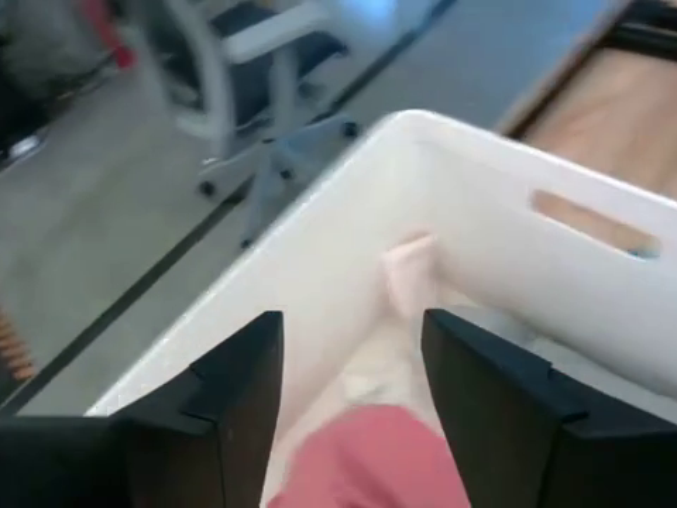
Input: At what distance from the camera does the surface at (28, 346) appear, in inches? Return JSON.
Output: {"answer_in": 63.1}
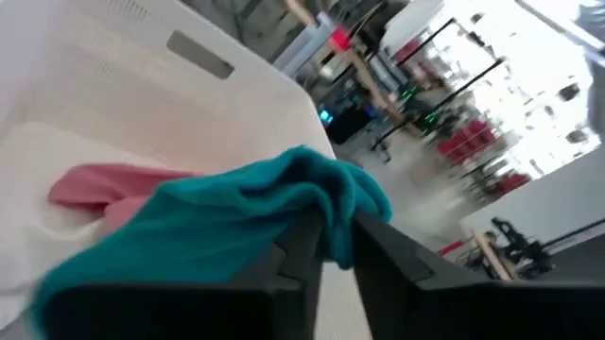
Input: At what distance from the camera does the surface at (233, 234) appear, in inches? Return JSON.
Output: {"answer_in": 4.1}
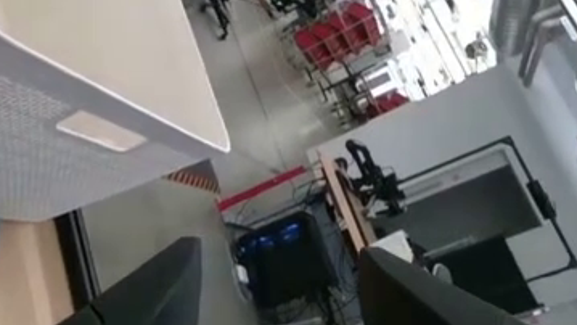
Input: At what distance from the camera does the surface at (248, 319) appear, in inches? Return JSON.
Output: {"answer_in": 114.9}
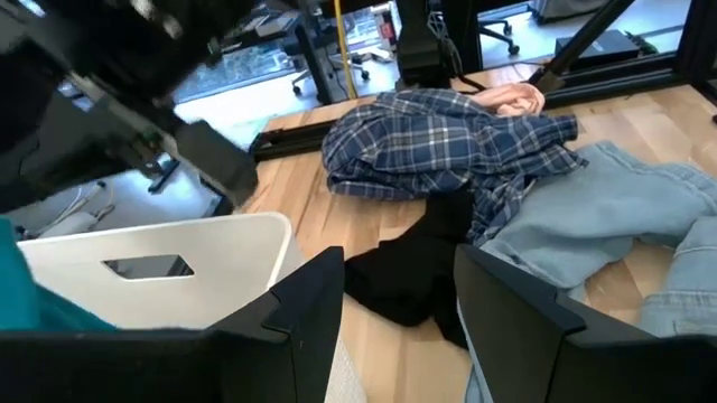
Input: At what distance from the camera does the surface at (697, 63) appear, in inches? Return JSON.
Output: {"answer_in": 20.4}
